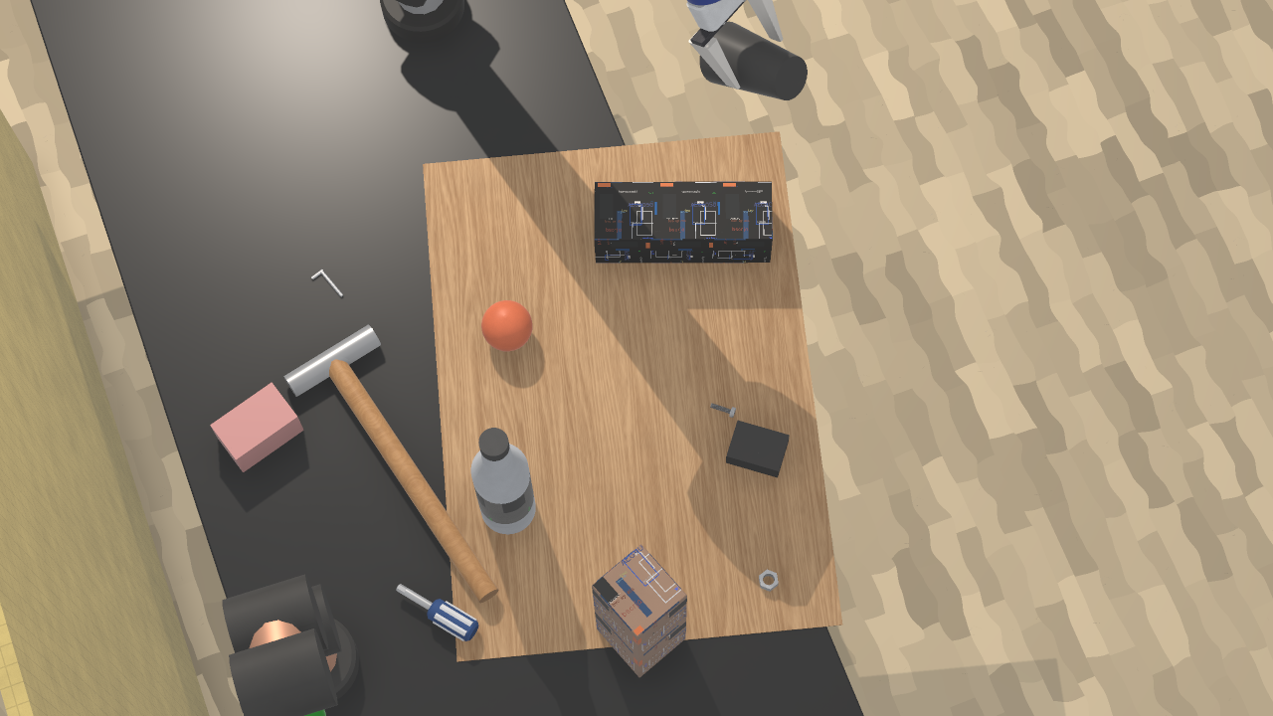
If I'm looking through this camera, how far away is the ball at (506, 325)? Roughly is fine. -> It's 2.6 meters away.
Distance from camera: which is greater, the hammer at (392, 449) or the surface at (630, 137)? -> It would be the surface at (630, 137).
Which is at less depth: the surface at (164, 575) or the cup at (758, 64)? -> The cup at (758, 64) is nearer.
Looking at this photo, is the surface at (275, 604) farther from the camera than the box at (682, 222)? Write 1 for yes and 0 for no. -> 0
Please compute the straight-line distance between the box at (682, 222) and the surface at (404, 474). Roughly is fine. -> Just about 0.4 meters.
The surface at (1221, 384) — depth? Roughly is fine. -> Its depth is about 3.3 meters.
